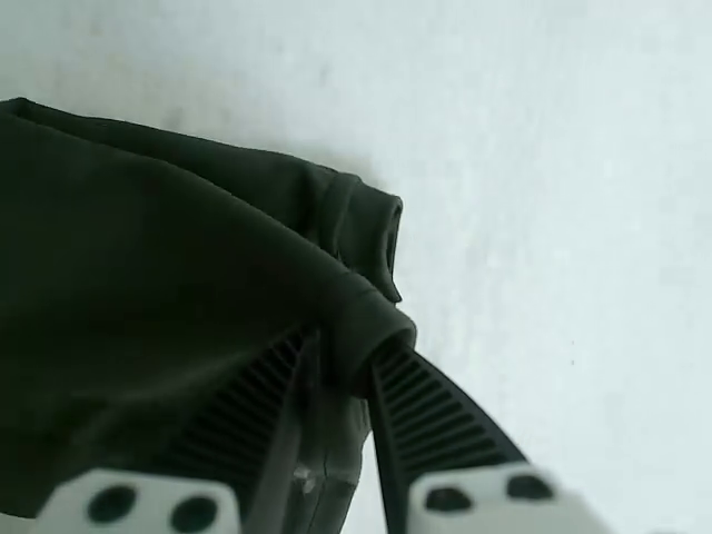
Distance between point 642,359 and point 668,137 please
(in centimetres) 10.2 cm
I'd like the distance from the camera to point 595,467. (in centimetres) 24.6 cm
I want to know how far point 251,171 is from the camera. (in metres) 0.191 m
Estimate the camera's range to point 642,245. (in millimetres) 226 mm
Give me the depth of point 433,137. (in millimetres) 214 mm
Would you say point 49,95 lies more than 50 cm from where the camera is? No
